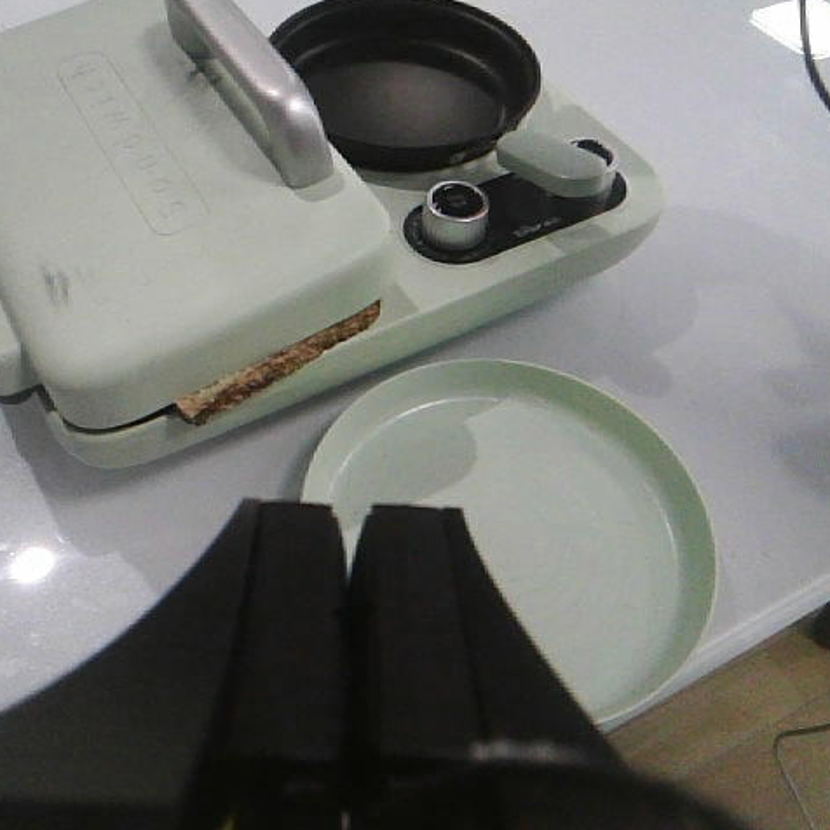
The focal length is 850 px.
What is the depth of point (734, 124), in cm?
60.9
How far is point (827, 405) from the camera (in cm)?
45.8
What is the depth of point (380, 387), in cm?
42.6
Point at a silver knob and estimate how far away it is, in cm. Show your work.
Pixel: (454, 211)
Endpoints: (454, 180), (454, 250)
Apparent size = 250 - 180 = 70 px
Physical size ~ 3.7 cm
Distance from the camera = focal length * physical size / apparent size = 850 * 3.7 / 70 = 44.9 cm
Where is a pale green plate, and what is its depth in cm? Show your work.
Pixel: (586, 517)
Endpoints: (366, 392), (703, 628)
Apparent size = sqrt((703 - 366)**2 + (628 - 392)**2) = 411 px
Physical size ~ 18.2 cm
Distance from the camera = focal length * physical size / apparent size = 850 * 18.2 / 411 = 37.6 cm
